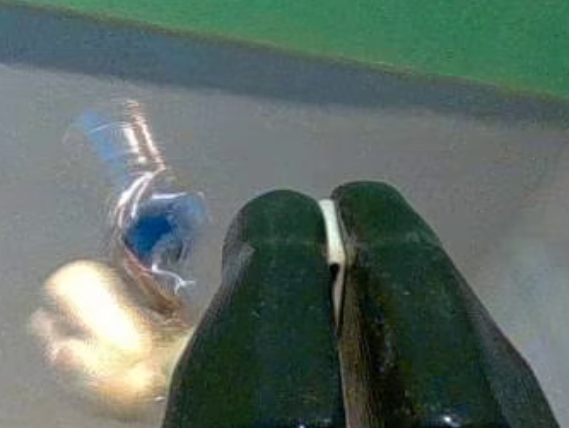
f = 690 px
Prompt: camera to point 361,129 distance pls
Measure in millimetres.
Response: 303 millimetres.

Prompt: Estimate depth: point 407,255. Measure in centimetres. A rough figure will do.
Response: 7 centimetres.

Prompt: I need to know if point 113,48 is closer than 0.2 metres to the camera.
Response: No.

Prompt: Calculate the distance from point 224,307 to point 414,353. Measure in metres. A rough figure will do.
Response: 0.02 metres.

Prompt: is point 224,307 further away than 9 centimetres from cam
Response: No.

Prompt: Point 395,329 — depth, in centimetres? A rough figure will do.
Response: 7 centimetres.

